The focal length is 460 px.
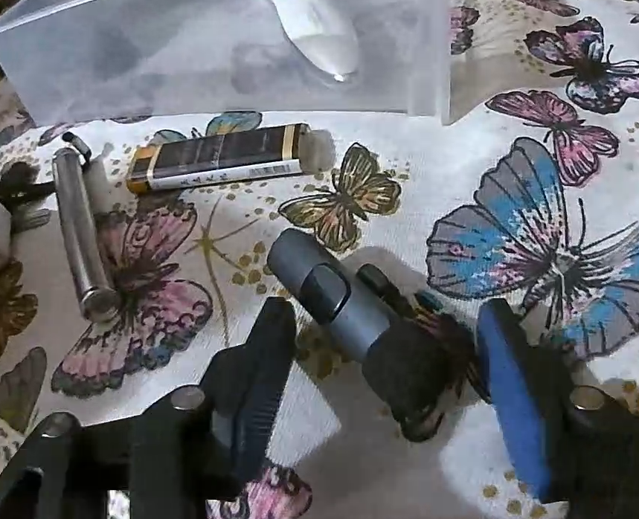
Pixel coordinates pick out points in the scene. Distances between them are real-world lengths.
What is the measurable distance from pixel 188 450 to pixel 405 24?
14.7cm

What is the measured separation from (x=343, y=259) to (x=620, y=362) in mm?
88

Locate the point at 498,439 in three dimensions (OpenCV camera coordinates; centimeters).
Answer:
(4.3, 4.6, 10.2)

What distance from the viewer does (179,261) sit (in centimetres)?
16.0

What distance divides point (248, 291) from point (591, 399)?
0.10 m

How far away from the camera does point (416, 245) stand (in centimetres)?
14.3

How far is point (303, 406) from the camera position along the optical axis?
12.0cm

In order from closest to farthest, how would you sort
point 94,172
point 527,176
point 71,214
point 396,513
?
point 396,513, point 527,176, point 71,214, point 94,172

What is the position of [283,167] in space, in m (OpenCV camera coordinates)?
(-0.014, -0.034, 0.170)

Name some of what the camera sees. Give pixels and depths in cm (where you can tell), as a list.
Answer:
- black-and-gold lighter [225, 160]: 17.3 cm
- steel tube [82, 227]: 16.6 cm
- clear plastic box [217, 63]

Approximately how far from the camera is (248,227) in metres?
0.16

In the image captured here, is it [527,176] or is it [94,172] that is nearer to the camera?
[527,176]

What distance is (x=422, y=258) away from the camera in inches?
5.52

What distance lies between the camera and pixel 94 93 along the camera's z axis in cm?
21.2

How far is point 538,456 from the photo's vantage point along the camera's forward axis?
6.5 centimetres

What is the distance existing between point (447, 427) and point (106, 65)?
210mm

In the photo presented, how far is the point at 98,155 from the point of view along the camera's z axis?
0.691 ft

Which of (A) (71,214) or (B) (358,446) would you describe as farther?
(A) (71,214)
